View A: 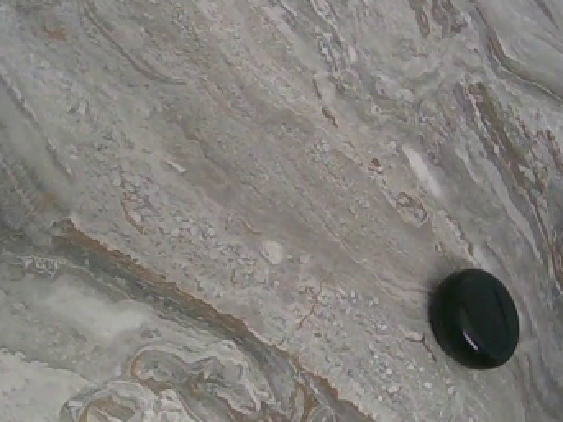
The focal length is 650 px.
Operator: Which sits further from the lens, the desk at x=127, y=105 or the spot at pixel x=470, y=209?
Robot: the spot at pixel x=470, y=209
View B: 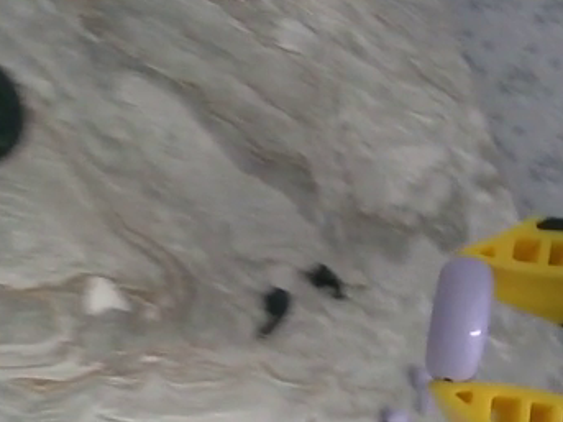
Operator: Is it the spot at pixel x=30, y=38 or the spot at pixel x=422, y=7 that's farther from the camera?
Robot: the spot at pixel x=422, y=7
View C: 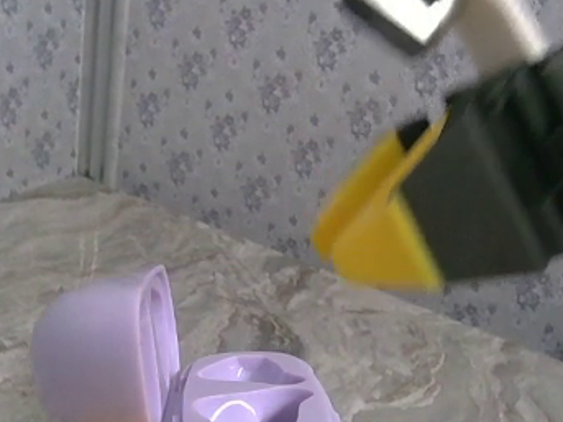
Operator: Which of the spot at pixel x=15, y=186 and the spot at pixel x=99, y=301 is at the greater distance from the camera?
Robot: the spot at pixel x=15, y=186
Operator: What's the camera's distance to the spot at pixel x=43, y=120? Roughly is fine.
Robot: 32 inches
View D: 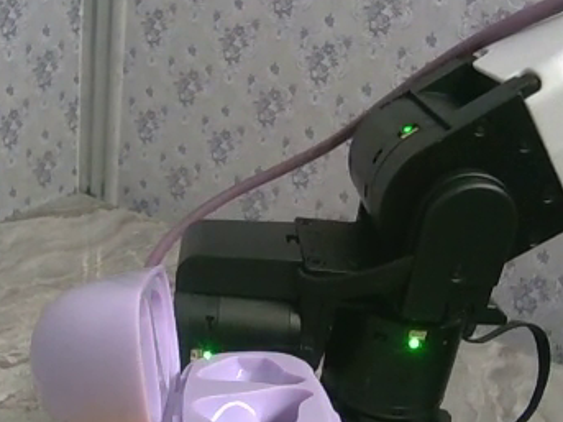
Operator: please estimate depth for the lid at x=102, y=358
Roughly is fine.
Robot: 3 inches
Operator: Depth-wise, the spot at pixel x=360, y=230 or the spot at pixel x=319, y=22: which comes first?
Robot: the spot at pixel x=360, y=230
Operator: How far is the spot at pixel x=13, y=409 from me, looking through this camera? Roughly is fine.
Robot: 18 inches
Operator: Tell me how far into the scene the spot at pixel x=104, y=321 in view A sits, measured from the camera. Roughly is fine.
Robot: 8 inches
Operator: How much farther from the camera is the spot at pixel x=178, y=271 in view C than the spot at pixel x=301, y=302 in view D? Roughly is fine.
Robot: 17 inches
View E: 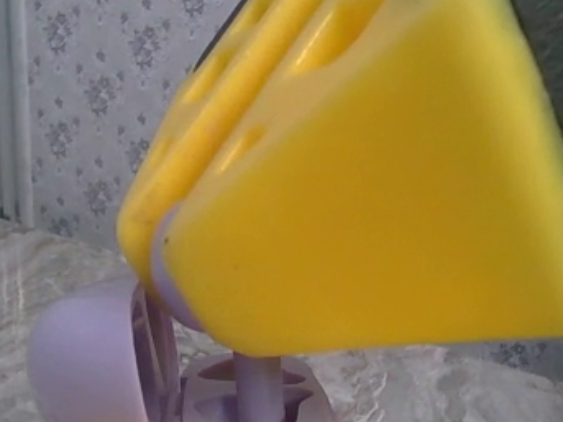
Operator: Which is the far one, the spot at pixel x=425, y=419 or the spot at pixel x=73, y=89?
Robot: the spot at pixel x=73, y=89
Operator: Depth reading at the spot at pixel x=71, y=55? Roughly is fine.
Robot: 31 inches
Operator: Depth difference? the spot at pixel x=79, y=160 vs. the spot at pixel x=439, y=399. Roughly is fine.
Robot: 10 inches
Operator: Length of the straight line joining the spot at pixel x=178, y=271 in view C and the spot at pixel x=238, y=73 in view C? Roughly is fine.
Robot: 11 inches
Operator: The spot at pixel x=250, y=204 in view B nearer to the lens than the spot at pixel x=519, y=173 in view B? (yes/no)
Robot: yes
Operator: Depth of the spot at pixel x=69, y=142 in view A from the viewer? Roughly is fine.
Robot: 9 inches
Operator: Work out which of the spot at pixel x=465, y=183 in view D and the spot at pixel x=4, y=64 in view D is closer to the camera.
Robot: the spot at pixel x=465, y=183 in view D
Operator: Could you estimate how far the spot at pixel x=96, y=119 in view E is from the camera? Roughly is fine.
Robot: 31 inches
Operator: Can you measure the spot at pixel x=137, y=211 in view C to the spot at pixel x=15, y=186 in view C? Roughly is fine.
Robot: 6 inches
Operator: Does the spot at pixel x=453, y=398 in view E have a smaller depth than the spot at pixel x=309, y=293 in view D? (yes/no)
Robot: no
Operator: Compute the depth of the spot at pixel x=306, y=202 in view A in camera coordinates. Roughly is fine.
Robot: 11 inches
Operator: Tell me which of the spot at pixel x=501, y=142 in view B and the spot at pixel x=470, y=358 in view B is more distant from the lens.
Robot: the spot at pixel x=501, y=142 in view B
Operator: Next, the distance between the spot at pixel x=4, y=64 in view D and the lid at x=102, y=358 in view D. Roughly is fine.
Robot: 30 inches
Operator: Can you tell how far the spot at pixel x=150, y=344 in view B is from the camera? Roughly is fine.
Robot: 12 inches
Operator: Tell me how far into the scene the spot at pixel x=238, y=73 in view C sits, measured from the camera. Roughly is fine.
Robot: 32 inches
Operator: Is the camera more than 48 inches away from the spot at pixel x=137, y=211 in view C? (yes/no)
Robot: no
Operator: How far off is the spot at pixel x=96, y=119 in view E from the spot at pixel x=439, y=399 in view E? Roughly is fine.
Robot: 20 inches
